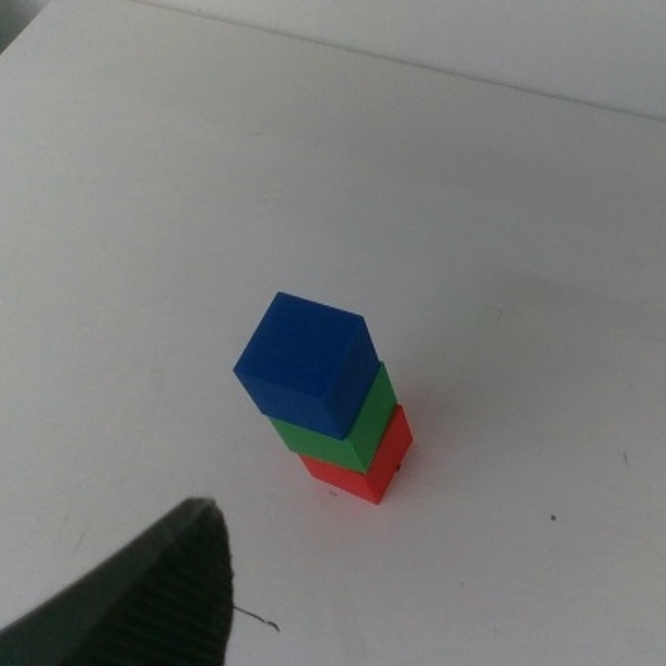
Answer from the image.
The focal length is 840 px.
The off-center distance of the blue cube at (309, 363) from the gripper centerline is 0.071 m to the left.
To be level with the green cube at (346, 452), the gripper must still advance 0.306 m.
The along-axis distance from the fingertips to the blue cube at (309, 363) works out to 0.277 m.
